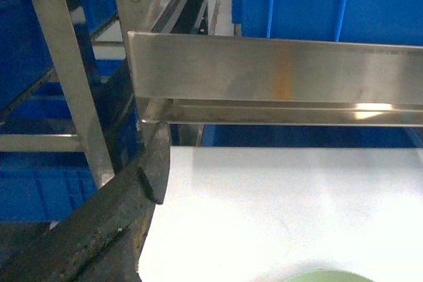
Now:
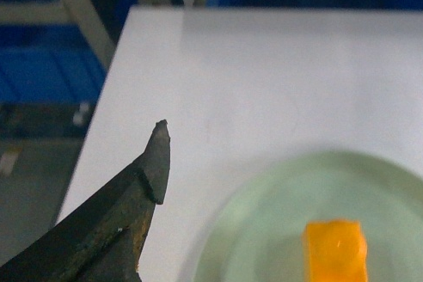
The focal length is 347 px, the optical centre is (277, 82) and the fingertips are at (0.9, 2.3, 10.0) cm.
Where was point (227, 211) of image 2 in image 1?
out of view
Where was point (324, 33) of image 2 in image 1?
[304, 167]
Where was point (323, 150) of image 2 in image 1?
[315, 271]
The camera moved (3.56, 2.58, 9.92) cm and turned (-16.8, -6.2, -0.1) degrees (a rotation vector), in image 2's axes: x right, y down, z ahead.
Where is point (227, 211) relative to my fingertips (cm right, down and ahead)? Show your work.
Same point in image 1: out of view, so can't triangulate
Depth ≈ 22.6 cm
Right of the camera = (x - centre x) * depth / focal length = (227 - 277) * 22.6 / 347 = -3.3 cm
Down from the camera = (y - centre y) * depth / focal length = (211 - 82) * 22.6 / 347 = 8.4 cm
Offset = (right, down, depth) - fingertips = (-3.3, 8.4, 22.6) - (0.9, 2.3, 10.0) = (-4.2, 6.1, 12.6) cm
Between the fingers? no
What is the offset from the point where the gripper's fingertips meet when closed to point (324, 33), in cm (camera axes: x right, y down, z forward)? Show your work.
Same point in image 1: (304, 167)
Lens distortion: small
With the camera's turn undone = (304, 167) rotated by (16.8, 6.2, 0.1) degrees = (341, 64)
Disparity in y = 64 - 33 = 31 px
Pixels from centre = 64 - 82 = -18 px
Depth = (focal length * move down - pixels from centre * move ahead) / disparity = (347 * 2.58 - (-18) * 9.92) / 31 = (895.26 - (-178.56)) / 31 = 1073.82 / 31 = 34.6 cm
Right of the camera = (x - centre x) * depth / focal length = (324 - 277) * 34.6 / 347 = 4.7 cm
Down from the camera = (y - centre y) * depth / focal length = (33 - 82) * 34.6 / 347 = -4.9 cm
Offset = (right, down, depth) - fingertips = (4.7, -4.9, 34.6) - (0.9, 2.3, 10.0) = (3.8, -7.2, 24.6) cm
Between the fingers? no
